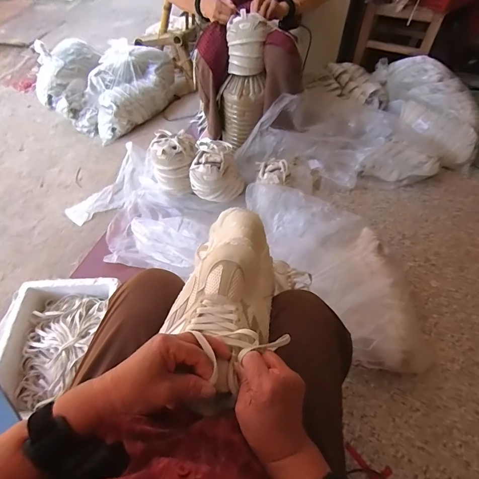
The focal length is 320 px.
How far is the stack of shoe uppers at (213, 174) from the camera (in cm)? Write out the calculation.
Edge pixels: (218, 140), (218, 202)
True size: about 20.9 cm
Size in pixels = 202 - 140 = 62 px
Depth = focal length * true size / size in pixels = 320 * 20.9 / 62 = 107.9 cm
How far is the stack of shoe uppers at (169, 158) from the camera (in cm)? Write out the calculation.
Edge pixels: (182, 130), (182, 195)
True size: about 22.6 cm
Size in pixels = 195 - 130 = 65 px
Depth = focal length * true size / size in pixels = 320 * 22.6 / 65 = 111.3 cm
